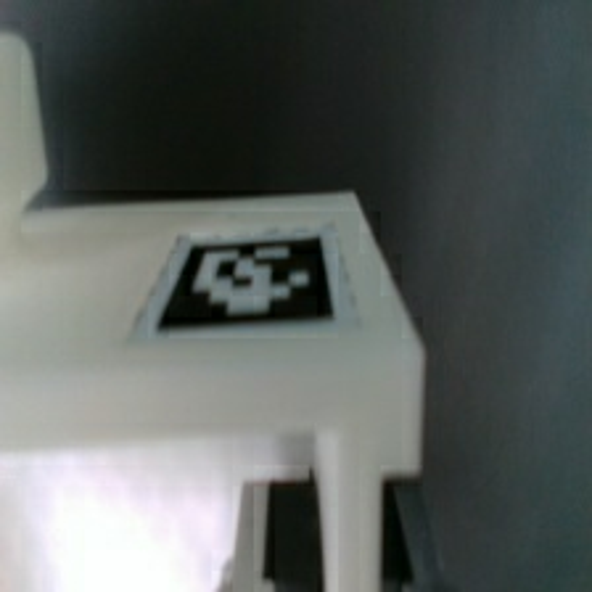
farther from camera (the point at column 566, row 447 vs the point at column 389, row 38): point at column 566, row 447
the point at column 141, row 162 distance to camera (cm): 11.6
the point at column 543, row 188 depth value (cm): 12.4
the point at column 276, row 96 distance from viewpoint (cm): 11.5
